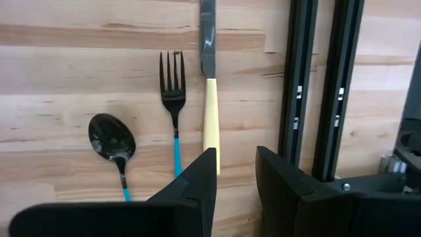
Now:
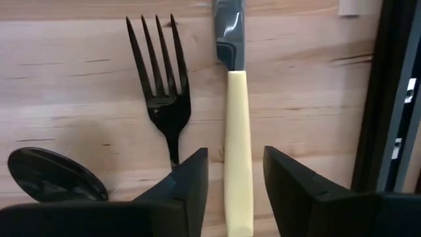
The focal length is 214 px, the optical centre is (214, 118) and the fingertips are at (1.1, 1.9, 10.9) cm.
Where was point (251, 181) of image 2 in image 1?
[219, 143]
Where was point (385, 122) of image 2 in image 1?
[289, 109]
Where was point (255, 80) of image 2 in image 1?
[221, 84]
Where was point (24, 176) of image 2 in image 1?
[95, 132]
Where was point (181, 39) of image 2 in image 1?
[183, 61]
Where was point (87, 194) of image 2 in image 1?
[124, 146]
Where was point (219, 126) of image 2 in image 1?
[200, 109]
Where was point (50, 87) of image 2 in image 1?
[107, 83]
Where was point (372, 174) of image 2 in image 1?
[285, 138]
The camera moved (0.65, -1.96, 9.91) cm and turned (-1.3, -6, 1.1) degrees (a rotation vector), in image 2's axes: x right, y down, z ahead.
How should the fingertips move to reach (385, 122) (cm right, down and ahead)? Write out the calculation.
Match in image 1: (289, 109)
Lens distortion: small
With the camera's turn undone = (289, 109) rotated by (1.3, 6, -1.1) degrees = (315, 102)
Parallax in x = 315 - 385 = -70 px
Pixels from centre = 315 - 214 = 101 px
Depth = (focal length * move right - pixels from centre * move ahead) / parallax = (214 * 0.65 - 101 * 9.91) / (-70) = (139.1 - 1000.91) / (-70) = -861.81 / (-70) = 12.3 cm
Right of the camera: about 10.0 cm
Down from the camera: about 0.2 cm
Offset = (right, down, depth) - fingertips = (10.0, 0.2, 12.3) - (1.1, 1.9, 10.9) = (8.9, -1.7, 1.4) cm
Between the fingers? no
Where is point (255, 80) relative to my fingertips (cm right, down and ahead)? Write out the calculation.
Match in image 1: (221, 84)
Lens distortion: small
With the camera's turn undone = (221, 84) rotated by (1.3, 6, -1.1) degrees = (243, 78)
Parallax in x = 243 - 255 = -12 px
Pixels from centre = 243 - 214 = 29 px
Depth = (focal length * move right - pixels from centre * move ahead) / parallax = (214 * 0.65 - 29 * 9.91) / (-12) = (139.1 - 287.39) / (-12) = -148.29 / (-12) = 12.4 cm
Right of the camera = (x - centre x) * depth / focal length = (255 - 214) * 12.4 / 214 = 2.4 cm
Down from the camera = (y - centre y) * depth / focal length = (80 - 118) * 12.4 / 214 = -2.2 cm
Offset = (right, down, depth) - fingertips = (2.4, -2.2, 12.4) - (1.1, 1.9, 10.9) = (1.3, -4.1, 1.5) cm
Between the fingers? no
